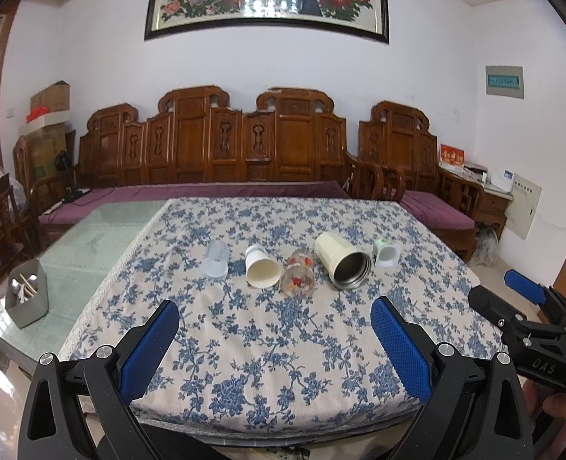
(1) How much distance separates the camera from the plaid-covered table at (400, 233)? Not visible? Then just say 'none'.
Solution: none
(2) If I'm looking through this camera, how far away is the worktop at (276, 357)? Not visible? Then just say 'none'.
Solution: That's 33.0 centimetres.
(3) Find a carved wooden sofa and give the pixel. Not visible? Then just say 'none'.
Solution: (237, 151)
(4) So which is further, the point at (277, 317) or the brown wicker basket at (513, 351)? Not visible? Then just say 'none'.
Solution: none
